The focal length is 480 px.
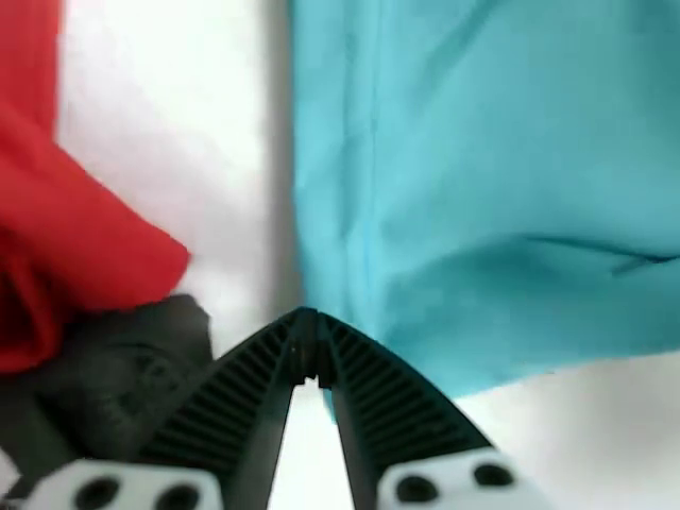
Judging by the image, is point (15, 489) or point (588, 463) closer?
point (15, 489)

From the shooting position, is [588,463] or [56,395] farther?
[588,463]

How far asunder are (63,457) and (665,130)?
174 mm

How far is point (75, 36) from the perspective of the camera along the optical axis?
0.121 m

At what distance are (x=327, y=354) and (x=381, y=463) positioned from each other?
0.037 meters

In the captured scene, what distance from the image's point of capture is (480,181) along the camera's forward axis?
133 mm

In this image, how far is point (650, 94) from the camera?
4.91 inches

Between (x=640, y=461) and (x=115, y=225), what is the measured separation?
18.8cm

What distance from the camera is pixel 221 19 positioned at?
4.70 inches

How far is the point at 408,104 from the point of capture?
0.125 m

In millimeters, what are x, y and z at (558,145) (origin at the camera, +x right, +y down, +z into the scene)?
(59, -29, 130)

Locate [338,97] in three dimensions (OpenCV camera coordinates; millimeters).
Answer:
(0, -39, 122)

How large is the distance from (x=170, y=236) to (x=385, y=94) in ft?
0.238

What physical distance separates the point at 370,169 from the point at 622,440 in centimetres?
13.1

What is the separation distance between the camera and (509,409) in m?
0.162

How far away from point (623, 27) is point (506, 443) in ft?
0.434

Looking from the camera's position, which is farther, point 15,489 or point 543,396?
point 543,396

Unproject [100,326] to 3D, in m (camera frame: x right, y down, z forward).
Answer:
(-0.063, 0.019, 0.126)

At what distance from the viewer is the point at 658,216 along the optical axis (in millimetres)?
133

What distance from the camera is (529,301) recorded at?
5.59 inches

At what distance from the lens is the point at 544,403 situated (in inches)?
6.35
